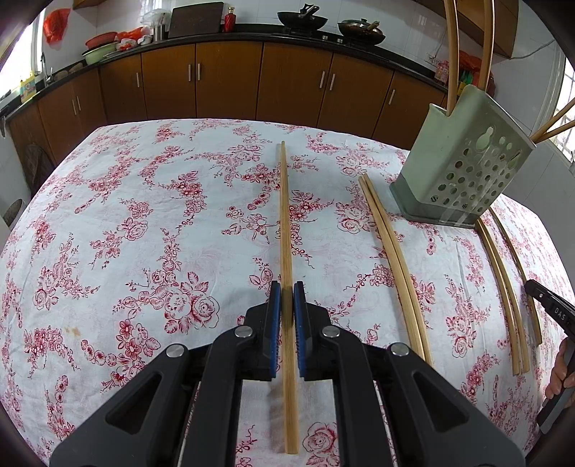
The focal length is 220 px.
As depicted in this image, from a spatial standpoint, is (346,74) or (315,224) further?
(346,74)

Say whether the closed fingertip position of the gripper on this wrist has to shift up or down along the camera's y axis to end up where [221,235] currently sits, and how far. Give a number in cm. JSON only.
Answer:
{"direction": "up", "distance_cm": 3.3}

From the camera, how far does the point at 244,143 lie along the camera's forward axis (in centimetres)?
22.1

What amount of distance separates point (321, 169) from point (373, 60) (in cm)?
118.8

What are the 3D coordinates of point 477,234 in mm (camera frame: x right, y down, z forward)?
(239, 1, 200)

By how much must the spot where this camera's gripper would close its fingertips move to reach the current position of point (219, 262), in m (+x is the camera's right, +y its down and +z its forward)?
(-0.042, -0.017, 0.004)

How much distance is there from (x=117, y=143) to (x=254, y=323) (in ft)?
0.939

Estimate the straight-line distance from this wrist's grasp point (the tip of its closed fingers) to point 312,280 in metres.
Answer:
0.018

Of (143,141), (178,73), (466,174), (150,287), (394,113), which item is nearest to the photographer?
(150,287)

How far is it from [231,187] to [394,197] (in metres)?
0.160

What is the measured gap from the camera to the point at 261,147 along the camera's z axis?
0.220m

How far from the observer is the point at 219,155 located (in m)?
0.205

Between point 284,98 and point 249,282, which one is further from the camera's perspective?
point 284,98

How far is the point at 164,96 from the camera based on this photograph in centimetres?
100.4

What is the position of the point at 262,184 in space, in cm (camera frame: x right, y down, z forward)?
(-2.1, -4.1, 18.6)

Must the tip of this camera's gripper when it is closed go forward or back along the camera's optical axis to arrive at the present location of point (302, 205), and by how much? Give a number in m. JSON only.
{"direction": "forward", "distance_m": 0.047}

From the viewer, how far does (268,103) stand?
1116 millimetres

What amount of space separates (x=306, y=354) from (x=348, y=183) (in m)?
0.176

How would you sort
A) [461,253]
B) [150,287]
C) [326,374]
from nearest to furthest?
1. [326,374]
2. [150,287]
3. [461,253]

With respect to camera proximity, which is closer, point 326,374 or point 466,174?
point 326,374

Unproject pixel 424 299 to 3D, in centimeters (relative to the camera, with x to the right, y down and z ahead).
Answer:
(10.2, 4.9, 13.6)

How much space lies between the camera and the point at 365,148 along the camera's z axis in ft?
0.860

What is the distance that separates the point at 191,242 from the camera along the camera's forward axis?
140 mm

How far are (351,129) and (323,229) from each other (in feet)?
4.279

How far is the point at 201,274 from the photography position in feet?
0.415

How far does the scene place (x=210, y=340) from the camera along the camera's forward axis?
0.337ft

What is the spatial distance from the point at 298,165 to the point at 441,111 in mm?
146
